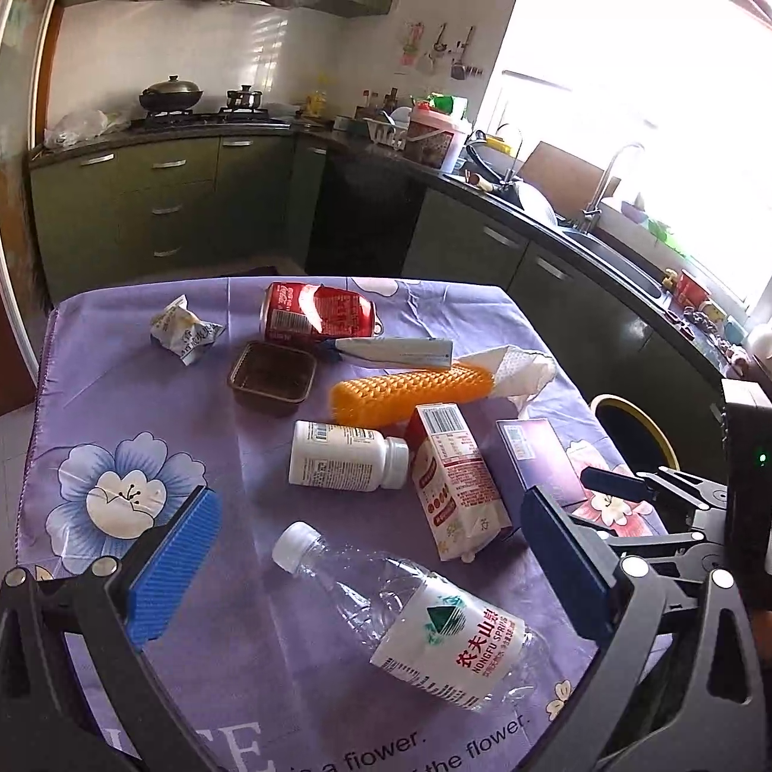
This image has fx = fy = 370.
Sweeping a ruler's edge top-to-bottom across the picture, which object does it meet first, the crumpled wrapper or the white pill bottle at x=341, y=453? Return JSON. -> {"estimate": "the crumpled wrapper"}
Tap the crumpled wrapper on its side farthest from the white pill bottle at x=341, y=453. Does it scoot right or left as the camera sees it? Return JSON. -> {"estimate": "right"}
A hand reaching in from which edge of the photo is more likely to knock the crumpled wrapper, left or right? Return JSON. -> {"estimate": "left"}
